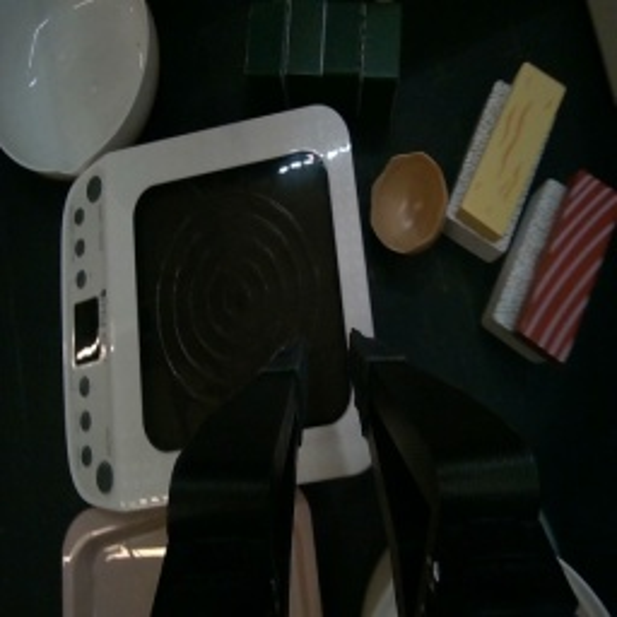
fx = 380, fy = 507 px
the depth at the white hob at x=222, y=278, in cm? 22.4 centimeters
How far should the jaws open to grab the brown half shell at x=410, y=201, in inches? 1.7 inches
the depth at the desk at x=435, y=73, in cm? 26.5 centimeters
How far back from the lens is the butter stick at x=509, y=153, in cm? 21.9 centimeters
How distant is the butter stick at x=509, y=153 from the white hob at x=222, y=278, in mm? 177 millimeters
